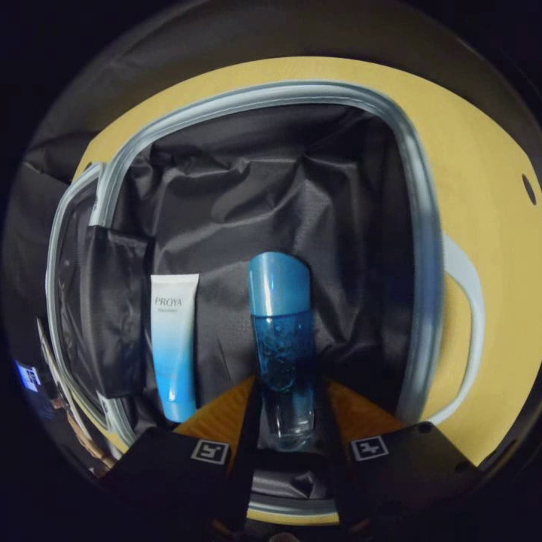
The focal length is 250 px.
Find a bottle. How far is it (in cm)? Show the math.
Position in the image: (277, 272)
Edge pixels: (258, 353), (313, 349)
Span in pixels = √((313 - 258)² + (353 - 349)²) = 55 px
True span ≈ 3.3 cm
Depth = focal length × true span / span in pixels = 250 × 3.3 / 55 = 15.0 cm
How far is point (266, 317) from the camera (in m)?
0.14
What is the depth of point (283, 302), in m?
0.14
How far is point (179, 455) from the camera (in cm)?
6.2
